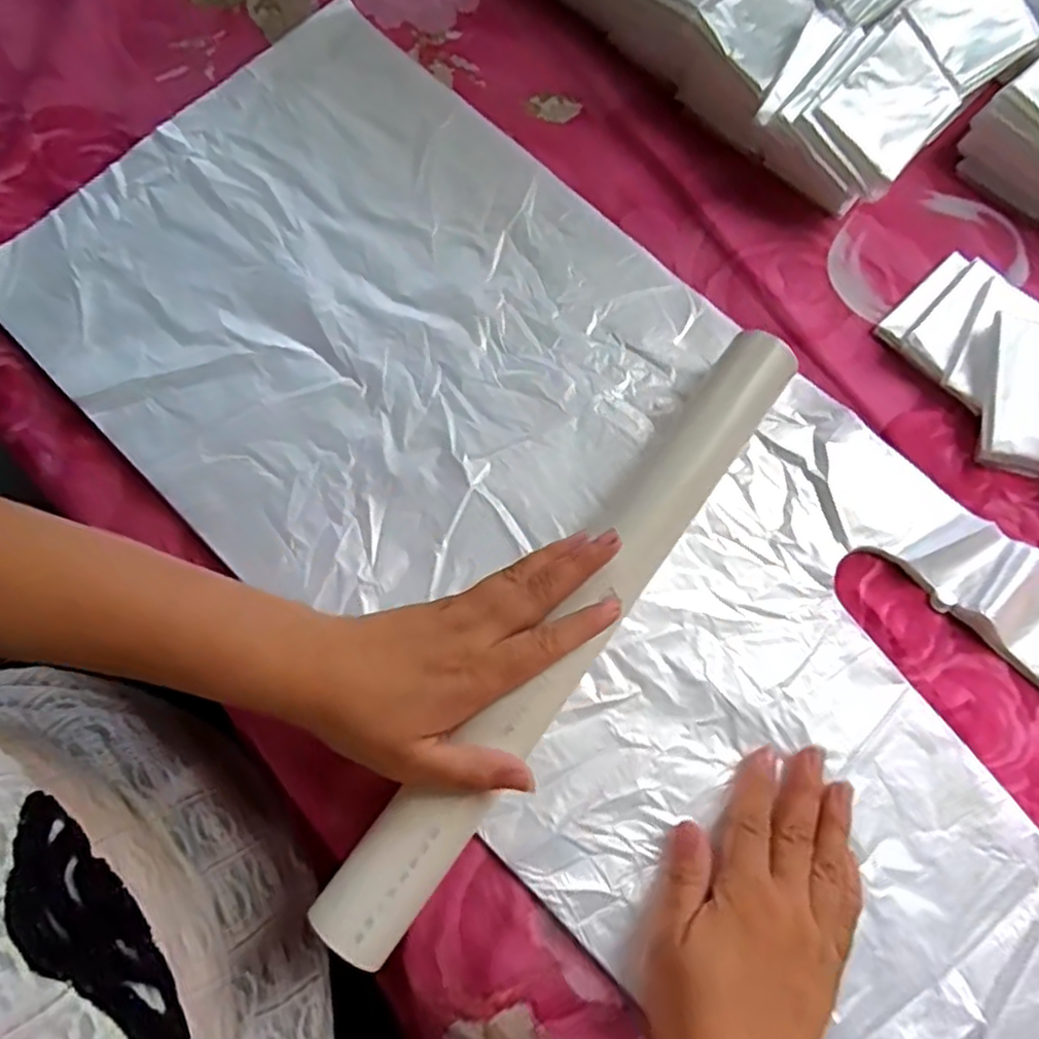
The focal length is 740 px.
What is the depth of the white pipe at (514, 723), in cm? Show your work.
Edge pixels: (773, 339), (334, 951)
Real span ≈ 37.3 cm
Span in the image = √((773 - 334)² + (951 - 339)²) = 753 px
Distance = focal length × real span / span in the image = 740 × 37.3 / 753 = 36.7 cm
